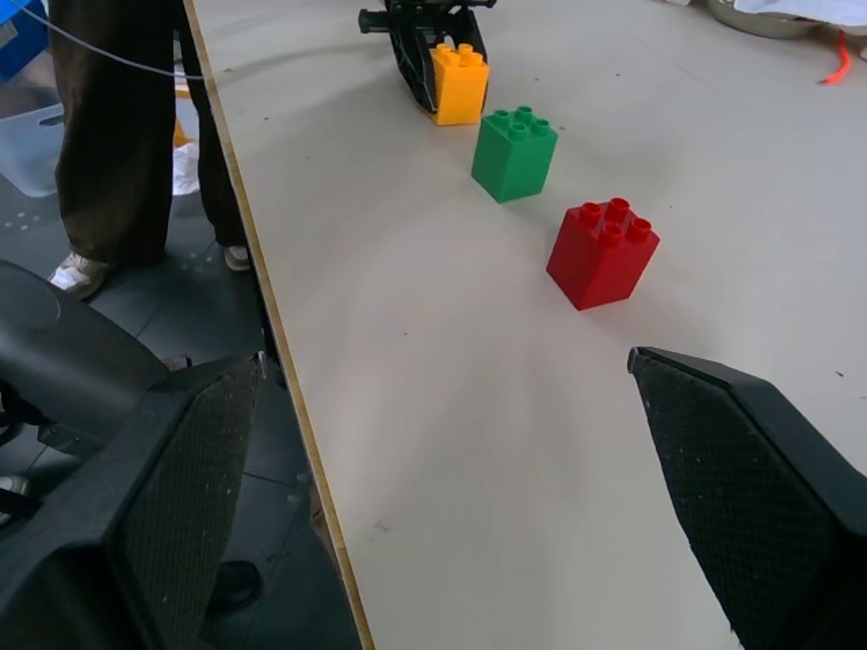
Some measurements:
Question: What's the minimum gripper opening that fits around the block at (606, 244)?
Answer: 0.041 meters

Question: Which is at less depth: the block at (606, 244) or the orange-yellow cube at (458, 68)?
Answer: the block

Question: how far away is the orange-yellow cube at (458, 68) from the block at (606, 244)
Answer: 0.167 meters

